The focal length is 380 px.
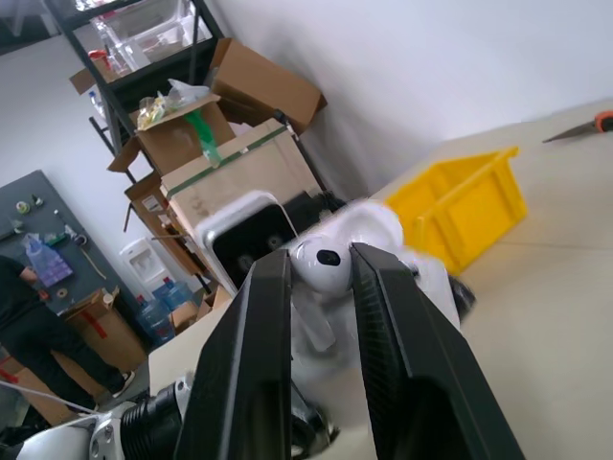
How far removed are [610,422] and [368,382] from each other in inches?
7.53

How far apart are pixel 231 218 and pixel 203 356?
0.421 feet

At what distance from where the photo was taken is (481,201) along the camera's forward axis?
38.3 cm

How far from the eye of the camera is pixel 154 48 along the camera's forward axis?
1431 mm

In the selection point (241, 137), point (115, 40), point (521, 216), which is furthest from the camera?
point (115, 40)

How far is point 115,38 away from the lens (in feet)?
4.426

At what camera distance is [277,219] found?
0.633ft

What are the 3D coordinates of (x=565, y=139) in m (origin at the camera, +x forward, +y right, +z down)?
(0.542, 0.386, -0.131)

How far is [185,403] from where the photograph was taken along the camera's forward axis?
243mm

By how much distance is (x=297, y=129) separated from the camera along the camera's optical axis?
1.169m

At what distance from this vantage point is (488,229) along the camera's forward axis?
0.390 metres

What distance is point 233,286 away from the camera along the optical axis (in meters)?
0.189

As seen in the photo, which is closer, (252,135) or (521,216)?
(521,216)

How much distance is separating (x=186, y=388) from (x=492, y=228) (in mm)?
329

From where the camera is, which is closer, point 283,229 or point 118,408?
point 283,229

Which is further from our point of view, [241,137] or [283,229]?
[241,137]

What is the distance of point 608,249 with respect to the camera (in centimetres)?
29.6

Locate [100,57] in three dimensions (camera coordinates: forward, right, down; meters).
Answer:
(1.360, -0.729, -0.624)

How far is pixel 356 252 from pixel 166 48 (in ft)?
5.292

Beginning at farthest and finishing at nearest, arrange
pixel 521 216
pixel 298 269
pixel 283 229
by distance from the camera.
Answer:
pixel 521 216
pixel 283 229
pixel 298 269

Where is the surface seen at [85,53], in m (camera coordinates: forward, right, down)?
(1.226, -0.704, -0.578)

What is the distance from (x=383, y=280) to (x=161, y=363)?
0.598 metres

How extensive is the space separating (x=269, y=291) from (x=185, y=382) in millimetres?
212
